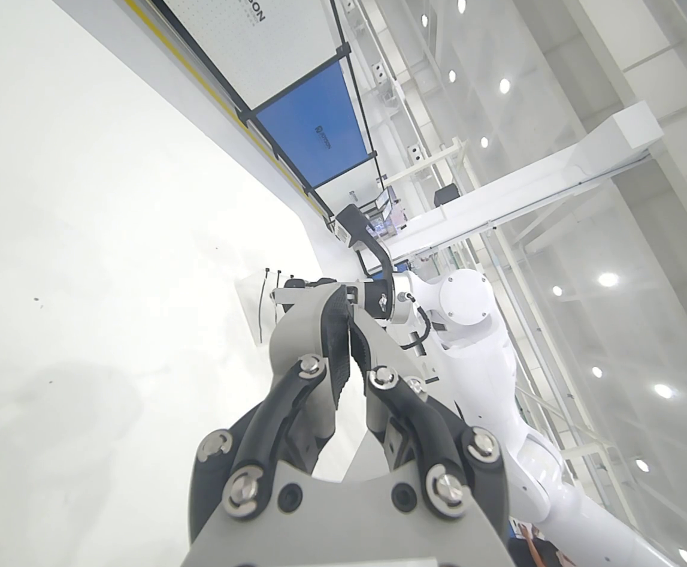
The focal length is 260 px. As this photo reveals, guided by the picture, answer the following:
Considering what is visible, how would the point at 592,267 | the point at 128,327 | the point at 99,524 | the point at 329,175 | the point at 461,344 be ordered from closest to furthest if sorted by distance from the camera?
the point at 99,524 < the point at 128,327 < the point at 461,344 < the point at 329,175 < the point at 592,267

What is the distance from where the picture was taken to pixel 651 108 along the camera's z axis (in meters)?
2.357

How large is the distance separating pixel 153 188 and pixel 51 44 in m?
0.117

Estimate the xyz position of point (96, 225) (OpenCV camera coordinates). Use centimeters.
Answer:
(-18.8, -4.4, 20.1)

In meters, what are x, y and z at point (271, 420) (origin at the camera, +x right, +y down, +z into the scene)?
(-0.020, 0.038, 0.073)

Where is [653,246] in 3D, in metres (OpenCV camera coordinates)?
(3.059, -0.366, 2.679)

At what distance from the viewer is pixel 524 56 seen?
10.387ft

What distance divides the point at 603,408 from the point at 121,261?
530.7cm

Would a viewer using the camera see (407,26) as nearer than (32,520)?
No

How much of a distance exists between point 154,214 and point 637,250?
4120 millimetres

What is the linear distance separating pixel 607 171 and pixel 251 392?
369.8 cm

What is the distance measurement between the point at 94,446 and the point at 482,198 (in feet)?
12.021

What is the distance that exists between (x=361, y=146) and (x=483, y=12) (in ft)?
9.697

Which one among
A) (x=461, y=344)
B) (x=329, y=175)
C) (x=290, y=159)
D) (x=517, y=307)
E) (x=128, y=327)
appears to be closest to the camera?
(x=128, y=327)

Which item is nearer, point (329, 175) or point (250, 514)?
point (250, 514)

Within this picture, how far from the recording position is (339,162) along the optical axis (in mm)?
2359

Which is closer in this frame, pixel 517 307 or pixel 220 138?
pixel 220 138

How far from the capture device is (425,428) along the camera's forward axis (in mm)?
71

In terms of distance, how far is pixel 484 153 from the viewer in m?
4.059

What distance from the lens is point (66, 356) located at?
155mm

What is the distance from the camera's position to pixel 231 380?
0.910 ft

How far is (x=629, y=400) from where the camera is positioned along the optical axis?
10.710 feet

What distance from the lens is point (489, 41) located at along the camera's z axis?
11.454 ft
